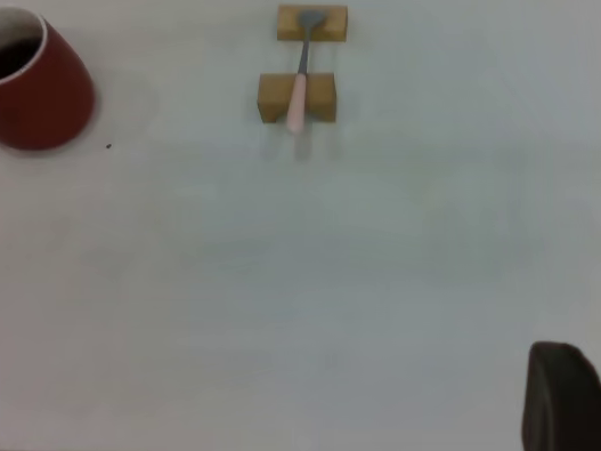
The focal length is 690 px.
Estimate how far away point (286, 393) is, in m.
0.470
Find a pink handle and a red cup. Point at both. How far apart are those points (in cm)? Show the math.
Pink handle: at (295, 114), depth ≈ 54.2 cm
Red cup: at (39, 88), depth ≈ 52.4 cm
Gap in the image plane ≈ 19.1 cm
Depth gap = 54.2 - 52.4 = 1.8 cm
Distance = √(gap in the image plane² + depth gap²) = √(19.1² + 1.8²) = 19.2 cm
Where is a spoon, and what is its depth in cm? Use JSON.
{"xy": [310, 17], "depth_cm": 62.3}
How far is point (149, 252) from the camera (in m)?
0.524
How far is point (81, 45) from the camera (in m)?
0.628
